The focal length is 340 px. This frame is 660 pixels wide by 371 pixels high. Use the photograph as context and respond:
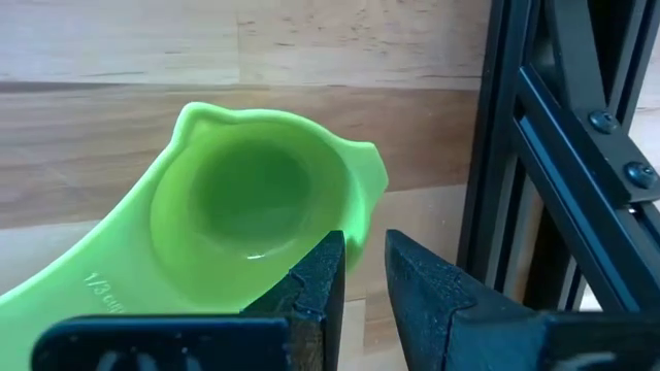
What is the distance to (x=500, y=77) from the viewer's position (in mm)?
145

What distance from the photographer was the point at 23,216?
106mm

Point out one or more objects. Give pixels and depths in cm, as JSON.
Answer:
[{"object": "black frame rail", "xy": [536, 155], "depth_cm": 13.0}]

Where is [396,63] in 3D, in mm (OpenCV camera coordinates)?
(25, -50, 136)

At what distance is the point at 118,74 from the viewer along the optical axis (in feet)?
0.342

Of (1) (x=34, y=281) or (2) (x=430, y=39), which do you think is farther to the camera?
(2) (x=430, y=39)

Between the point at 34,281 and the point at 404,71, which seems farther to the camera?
the point at 404,71

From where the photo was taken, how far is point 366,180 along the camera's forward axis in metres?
0.106

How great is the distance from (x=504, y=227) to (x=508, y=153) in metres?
0.036

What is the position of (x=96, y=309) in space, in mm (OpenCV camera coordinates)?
(-63, 33, 87)

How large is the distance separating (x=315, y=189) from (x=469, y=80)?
8.8 cm

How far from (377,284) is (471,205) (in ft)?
0.201

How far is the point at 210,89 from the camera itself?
0.376ft

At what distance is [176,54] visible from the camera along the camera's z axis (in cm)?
10.8

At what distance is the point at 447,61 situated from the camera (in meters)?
0.144

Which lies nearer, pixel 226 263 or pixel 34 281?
pixel 34 281

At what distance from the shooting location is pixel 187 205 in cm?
11.0

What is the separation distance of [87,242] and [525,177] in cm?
16.3
